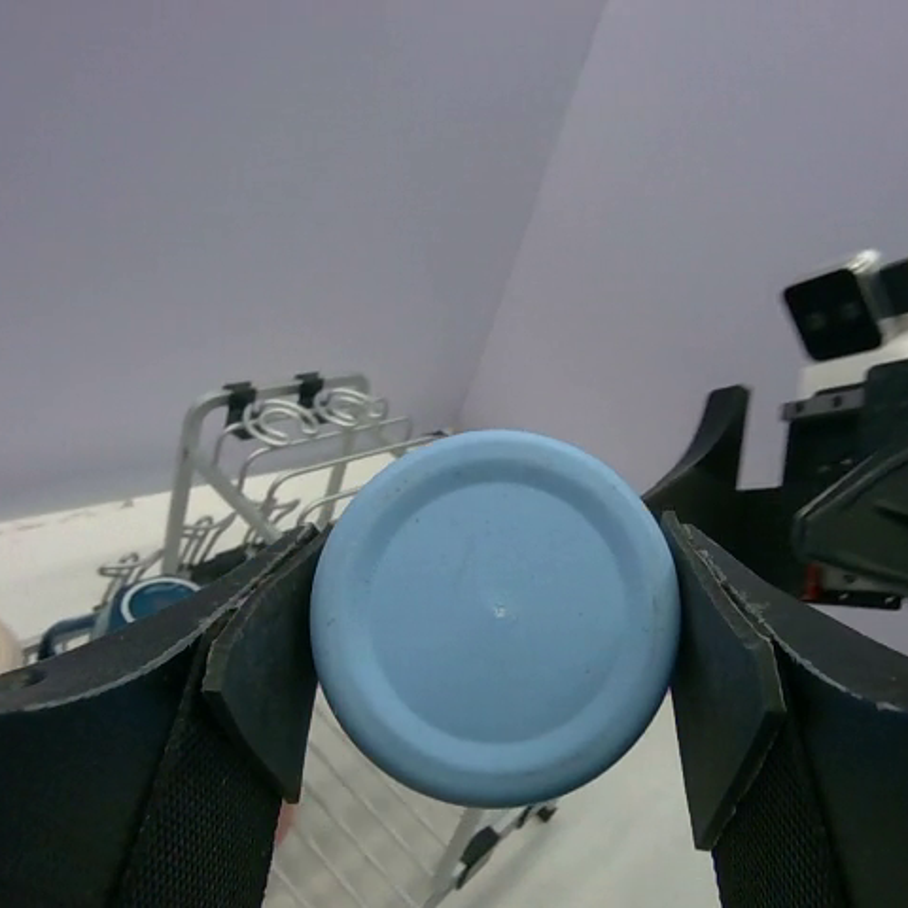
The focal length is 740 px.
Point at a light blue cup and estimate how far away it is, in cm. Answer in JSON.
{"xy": [496, 604], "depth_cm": 11.5}
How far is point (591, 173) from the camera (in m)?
0.93
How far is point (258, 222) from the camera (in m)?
0.70
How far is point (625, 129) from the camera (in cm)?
88.8
